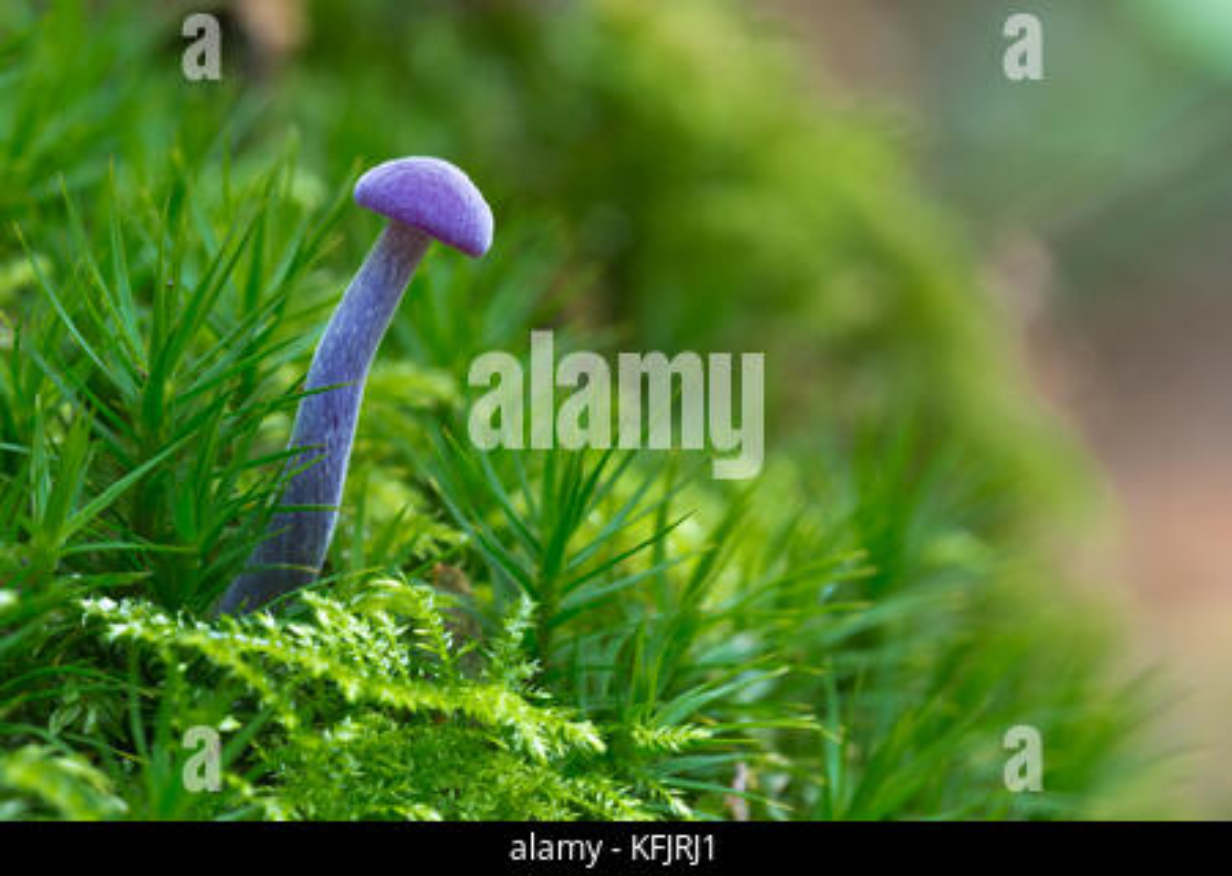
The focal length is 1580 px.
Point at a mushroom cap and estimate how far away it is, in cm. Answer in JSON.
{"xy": [431, 201], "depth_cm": 19.5}
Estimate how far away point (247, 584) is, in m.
0.207
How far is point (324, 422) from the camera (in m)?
0.205
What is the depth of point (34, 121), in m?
0.277
